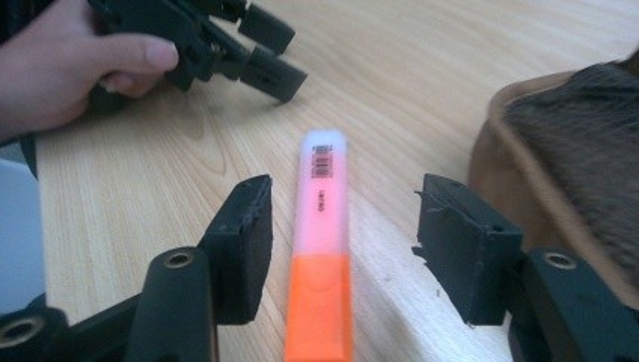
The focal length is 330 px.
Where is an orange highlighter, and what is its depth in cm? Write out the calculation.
Position in the image: (321, 249)
Opposite edges: (294, 245), (347, 245)
Apparent span = 347 - 294 = 53 px
Real span ≈ 2.3 cm
Distance = focal length · real span / apparent span = 330 · 2.3 / 53 = 14.3 cm
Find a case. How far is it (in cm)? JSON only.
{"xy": [573, 172], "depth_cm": 11.6}
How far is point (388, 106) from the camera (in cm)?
21.7
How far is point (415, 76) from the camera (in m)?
0.24
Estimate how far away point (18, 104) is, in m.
0.20
